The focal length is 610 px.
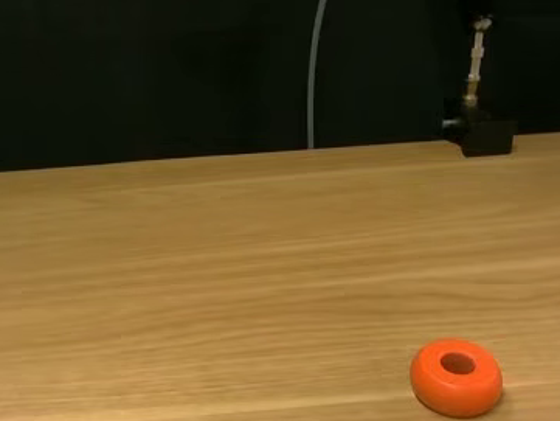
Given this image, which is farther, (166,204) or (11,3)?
(11,3)

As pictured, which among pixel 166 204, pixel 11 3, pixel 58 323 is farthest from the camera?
pixel 11 3

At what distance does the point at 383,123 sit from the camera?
723mm

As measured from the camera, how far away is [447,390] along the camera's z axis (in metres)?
0.290

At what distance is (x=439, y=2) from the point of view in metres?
0.674

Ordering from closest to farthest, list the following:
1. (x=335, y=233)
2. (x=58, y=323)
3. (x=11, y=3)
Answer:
(x=58, y=323) < (x=335, y=233) < (x=11, y=3)

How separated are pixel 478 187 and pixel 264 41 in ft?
0.922

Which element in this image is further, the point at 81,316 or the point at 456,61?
the point at 456,61

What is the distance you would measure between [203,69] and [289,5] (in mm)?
112

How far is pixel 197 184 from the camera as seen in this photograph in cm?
55.1

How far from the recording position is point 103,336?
0.353m

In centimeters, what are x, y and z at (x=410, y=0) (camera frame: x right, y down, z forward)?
(13.5, -21.9, 66.9)

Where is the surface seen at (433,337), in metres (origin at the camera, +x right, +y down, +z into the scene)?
(0.088, 0.073, 0.352)

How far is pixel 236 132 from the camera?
0.710 metres

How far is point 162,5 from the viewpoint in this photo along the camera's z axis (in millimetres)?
638

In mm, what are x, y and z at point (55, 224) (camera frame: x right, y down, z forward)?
(-185, 11, 485)

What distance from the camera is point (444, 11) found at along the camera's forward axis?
2.225 ft

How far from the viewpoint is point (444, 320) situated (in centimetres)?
36.8

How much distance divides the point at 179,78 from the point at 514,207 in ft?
1.220

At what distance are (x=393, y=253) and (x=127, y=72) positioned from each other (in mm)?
379

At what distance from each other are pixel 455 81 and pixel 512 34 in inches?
3.19

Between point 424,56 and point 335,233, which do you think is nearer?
point 335,233

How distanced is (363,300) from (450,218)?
138 millimetres
